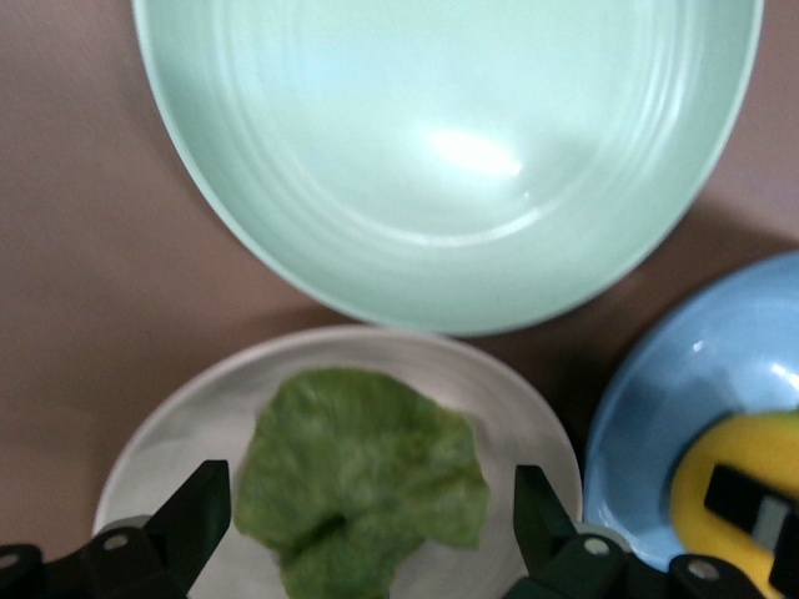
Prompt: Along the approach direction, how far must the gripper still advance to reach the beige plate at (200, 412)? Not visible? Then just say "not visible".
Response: about 2.1cm

